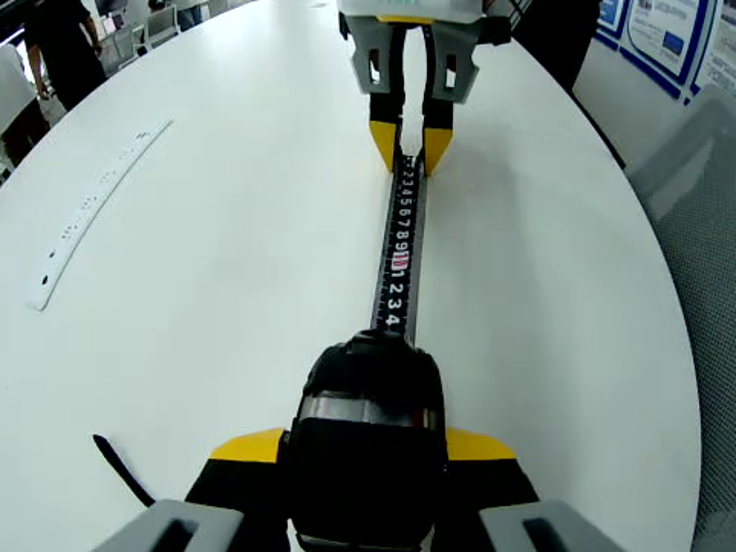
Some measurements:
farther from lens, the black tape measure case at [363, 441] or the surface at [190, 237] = the surface at [190, 237]
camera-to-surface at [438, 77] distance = 19 cm
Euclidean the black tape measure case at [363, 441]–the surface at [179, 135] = 40 cm
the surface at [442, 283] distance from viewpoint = 20 cm
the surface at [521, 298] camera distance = 19 cm
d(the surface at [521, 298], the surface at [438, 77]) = 16 cm
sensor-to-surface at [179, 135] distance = 32 cm
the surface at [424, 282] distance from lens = 20 cm
